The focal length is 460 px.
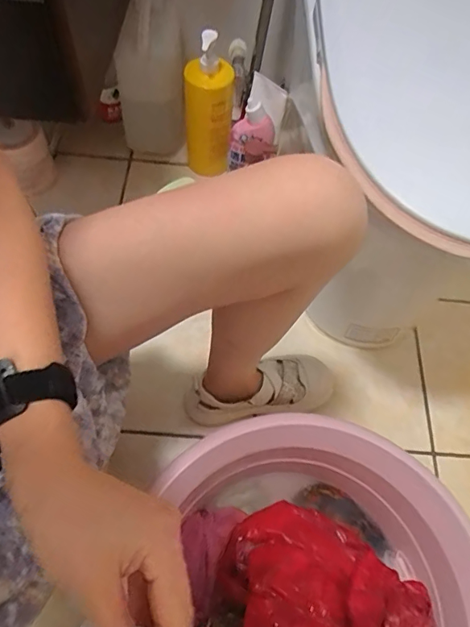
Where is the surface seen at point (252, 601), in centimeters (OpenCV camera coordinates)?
(2.0, 33.6, 53.3)

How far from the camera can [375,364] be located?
0.852 metres

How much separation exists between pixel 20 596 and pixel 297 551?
1.053 ft

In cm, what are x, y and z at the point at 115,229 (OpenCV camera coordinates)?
(-10.6, -7.4, 40.4)

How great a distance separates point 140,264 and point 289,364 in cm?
44.1

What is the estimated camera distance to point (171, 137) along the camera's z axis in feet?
3.211

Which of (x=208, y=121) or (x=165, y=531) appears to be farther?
(x=208, y=121)

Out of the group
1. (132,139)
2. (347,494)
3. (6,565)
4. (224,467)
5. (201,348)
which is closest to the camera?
(6,565)

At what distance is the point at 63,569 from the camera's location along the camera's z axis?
0.806 ft

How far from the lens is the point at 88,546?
0.245 metres

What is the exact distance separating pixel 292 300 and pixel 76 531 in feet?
0.897

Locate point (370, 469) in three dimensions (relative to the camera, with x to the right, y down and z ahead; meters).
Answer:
(0.184, 0.212, 0.620)

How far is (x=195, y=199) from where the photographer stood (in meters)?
0.382

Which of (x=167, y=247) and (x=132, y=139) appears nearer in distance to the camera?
(x=167, y=247)

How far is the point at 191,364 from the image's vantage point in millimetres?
818

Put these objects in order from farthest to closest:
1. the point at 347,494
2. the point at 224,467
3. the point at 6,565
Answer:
the point at 347,494, the point at 224,467, the point at 6,565

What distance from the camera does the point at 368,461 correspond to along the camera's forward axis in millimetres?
614

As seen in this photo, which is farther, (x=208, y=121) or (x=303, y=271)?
(x=208, y=121)

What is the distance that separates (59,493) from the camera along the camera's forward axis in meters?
0.252

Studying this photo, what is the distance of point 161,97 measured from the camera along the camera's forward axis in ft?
2.958

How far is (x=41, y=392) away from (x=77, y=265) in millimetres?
159

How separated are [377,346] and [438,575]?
1.244 feet

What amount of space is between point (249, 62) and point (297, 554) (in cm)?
91.9
